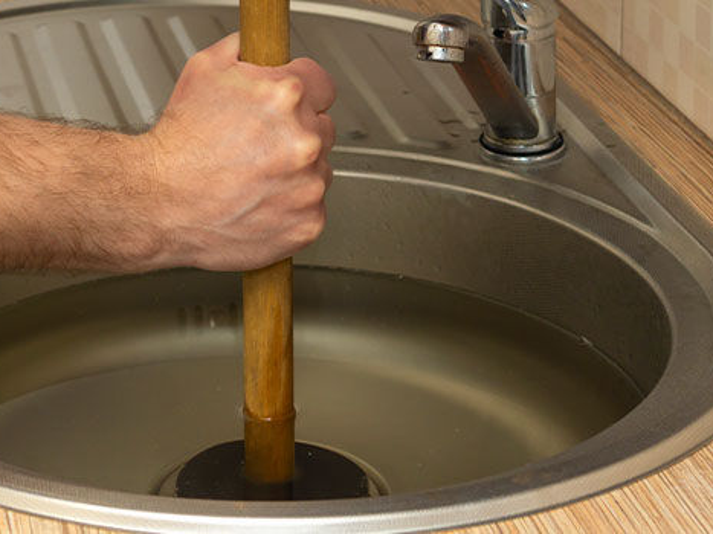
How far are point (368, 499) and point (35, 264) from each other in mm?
293

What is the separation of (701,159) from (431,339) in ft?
0.86

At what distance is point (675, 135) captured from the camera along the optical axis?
3.97 feet

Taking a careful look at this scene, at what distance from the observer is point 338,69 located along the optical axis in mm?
1413

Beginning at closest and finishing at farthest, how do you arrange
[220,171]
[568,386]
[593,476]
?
[593,476], [220,171], [568,386]

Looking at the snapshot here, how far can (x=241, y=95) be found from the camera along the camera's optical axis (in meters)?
0.99

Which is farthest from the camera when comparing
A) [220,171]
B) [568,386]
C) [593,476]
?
[568,386]

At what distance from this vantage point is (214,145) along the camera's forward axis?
984 millimetres

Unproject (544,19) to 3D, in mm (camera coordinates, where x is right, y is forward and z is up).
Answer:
(133, 1155, 176)

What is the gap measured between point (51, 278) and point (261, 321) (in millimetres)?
336

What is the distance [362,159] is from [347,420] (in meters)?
0.21

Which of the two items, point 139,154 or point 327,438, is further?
point 327,438

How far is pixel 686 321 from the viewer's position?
102cm

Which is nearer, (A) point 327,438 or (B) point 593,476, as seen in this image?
(B) point 593,476

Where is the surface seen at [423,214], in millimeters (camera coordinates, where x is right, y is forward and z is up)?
(53, 1271, 41)

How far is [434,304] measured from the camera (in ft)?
4.28

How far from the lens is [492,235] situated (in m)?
1.23

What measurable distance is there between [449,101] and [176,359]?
0.31 meters

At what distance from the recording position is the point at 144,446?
46.8 inches

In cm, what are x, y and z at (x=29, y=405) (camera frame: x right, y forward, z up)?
(-25, 123, -11)

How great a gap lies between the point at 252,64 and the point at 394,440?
34cm

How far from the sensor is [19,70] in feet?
4.60
